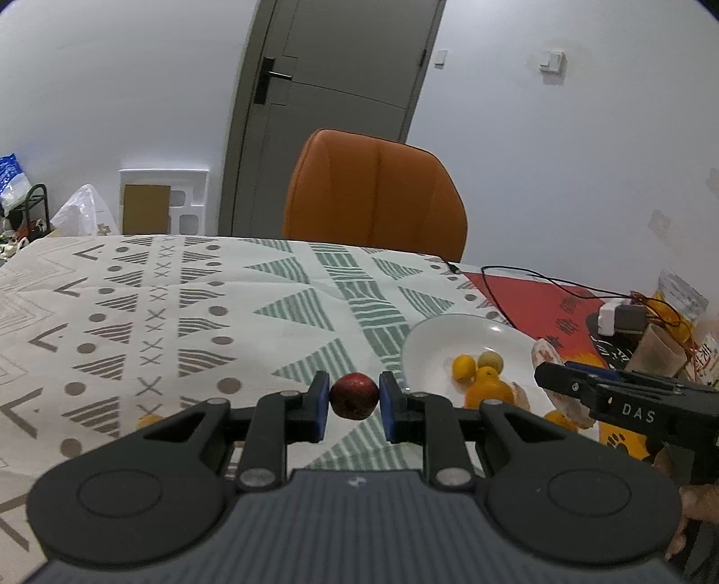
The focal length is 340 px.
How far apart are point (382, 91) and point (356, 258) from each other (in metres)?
1.37

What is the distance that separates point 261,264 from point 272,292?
0.06m

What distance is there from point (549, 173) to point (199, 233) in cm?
150.7

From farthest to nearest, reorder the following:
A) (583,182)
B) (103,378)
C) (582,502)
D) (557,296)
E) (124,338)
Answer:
(583,182) → (557,296) → (124,338) → (103,378) → (582,502)

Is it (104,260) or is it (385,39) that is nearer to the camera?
(104,260)

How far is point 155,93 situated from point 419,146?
1291 millimetres

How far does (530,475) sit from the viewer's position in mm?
55

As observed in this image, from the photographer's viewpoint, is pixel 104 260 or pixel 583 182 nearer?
pixel 104 260

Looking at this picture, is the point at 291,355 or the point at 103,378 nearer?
the point at 103,378

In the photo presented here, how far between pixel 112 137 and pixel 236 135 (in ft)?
2.04

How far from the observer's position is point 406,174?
76.6 centimetres

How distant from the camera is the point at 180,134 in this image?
123.8cm

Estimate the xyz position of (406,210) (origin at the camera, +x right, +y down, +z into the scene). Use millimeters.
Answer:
(122, -220, 794)

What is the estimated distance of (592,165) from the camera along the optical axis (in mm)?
696

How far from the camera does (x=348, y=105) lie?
4.653 ft

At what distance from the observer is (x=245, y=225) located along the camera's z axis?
5.222 feet

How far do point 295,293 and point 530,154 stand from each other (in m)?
0.96

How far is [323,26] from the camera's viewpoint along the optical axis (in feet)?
3.76

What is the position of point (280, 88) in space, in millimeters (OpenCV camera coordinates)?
(-346, -963, 1275)

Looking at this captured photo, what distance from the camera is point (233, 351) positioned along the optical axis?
261 mm

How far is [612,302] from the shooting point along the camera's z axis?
51.5 cm

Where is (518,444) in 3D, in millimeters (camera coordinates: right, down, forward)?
(38, 34, 67)

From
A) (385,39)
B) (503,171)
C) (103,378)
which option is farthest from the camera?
(385,39)
